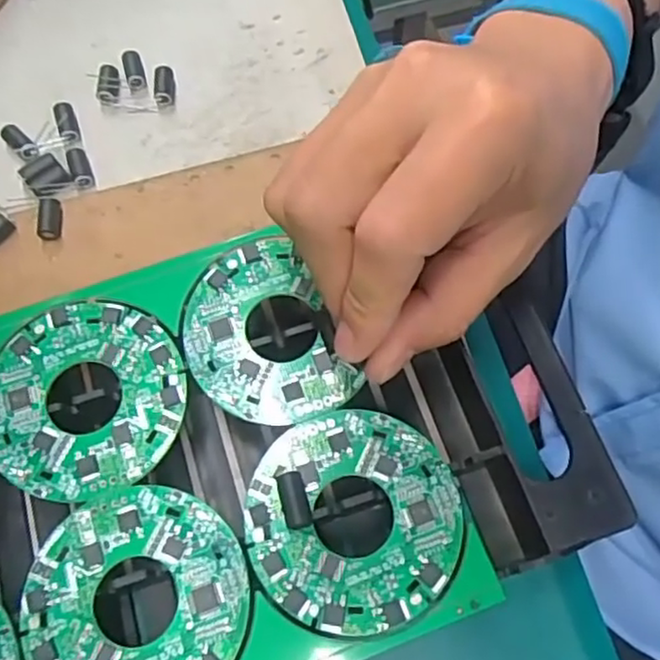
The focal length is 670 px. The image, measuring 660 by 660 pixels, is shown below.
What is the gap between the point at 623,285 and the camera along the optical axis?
343mm

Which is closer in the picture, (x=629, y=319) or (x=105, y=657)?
(x=105, y=657)

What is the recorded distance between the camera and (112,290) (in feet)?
0.80

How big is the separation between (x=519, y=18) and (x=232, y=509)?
0.683ft

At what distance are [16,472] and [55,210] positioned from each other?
0.402ft

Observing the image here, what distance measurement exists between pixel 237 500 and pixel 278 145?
0.16 metres

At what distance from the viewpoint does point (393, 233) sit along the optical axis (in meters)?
0.18

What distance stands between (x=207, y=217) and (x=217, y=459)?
0.351 ft

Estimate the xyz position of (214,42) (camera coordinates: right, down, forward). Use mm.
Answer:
(-57, -143, 334)

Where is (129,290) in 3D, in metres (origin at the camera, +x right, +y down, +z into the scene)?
(-0.073, -0.014, 0.243)

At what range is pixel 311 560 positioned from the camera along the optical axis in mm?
211

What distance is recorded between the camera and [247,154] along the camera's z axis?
0.31m

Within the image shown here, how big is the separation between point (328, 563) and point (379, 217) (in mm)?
109

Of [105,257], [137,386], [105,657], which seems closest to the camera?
[105,657]

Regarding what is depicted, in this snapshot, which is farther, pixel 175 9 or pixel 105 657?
pixel 175 9

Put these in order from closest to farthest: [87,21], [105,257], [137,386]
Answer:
1. [137,386]
2. [105,257]
3. [87,21]

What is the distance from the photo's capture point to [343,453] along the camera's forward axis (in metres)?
0.22

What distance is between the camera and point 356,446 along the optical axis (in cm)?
22.4

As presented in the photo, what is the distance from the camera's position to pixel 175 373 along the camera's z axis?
233 millimetres

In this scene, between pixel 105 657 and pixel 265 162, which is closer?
pixel 105 657

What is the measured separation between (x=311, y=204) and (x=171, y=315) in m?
0.08

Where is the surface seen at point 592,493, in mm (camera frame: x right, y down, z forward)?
(91, 57, 233)

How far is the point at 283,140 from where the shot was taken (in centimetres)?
30.9
